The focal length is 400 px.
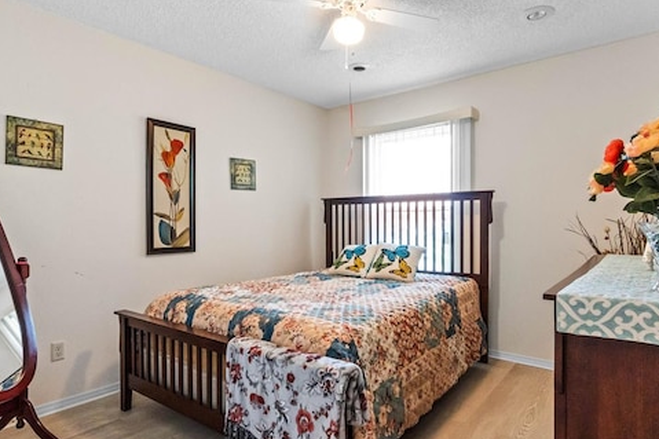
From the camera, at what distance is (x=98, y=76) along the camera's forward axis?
8.79 ft

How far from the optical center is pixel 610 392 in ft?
2.79

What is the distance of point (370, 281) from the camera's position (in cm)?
302

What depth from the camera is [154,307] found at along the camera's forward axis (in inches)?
93.4

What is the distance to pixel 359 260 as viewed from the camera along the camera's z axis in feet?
10.9

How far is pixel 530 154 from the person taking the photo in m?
3.12

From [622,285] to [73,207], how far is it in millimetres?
2865

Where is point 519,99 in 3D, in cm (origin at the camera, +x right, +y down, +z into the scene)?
(154, -97, 318)

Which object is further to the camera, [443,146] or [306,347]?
[443,146]

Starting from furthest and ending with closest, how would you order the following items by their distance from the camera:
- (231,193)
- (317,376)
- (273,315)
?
(231,193), (273,315), (317,376)

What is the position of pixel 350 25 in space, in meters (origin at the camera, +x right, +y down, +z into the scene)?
(0.11, -1.00, 2.04)

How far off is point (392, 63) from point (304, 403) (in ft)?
8.73

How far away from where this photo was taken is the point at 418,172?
12.2ft

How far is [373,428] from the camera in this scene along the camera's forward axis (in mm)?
1560

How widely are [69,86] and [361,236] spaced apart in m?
2.60

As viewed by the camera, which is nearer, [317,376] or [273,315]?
[317,376]

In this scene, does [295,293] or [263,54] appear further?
[263,54]

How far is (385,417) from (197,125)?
258 centimetres

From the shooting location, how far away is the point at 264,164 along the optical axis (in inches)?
150

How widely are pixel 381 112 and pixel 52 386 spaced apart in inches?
136

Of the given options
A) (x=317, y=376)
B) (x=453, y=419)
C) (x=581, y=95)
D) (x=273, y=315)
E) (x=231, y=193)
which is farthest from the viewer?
(x=231, y=193)

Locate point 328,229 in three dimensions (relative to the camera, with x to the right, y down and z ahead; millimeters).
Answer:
(-11, 99, 4079)

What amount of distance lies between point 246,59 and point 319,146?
4.81 feet
